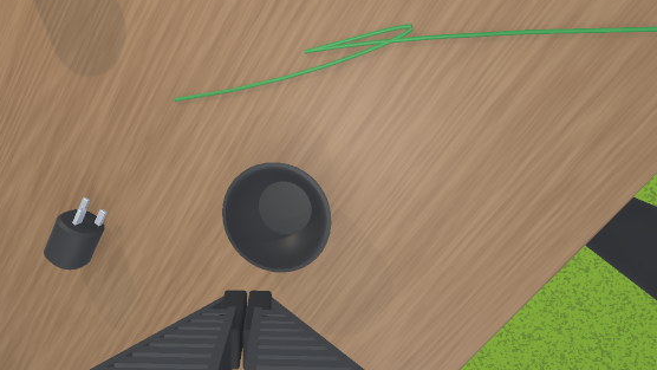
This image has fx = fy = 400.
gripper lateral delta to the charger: 182 mm to the left
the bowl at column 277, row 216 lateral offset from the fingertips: 8 mm to the right
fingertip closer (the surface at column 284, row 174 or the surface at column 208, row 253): The surface at column 284, row 174
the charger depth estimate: 374 mm
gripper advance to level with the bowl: 217 mm
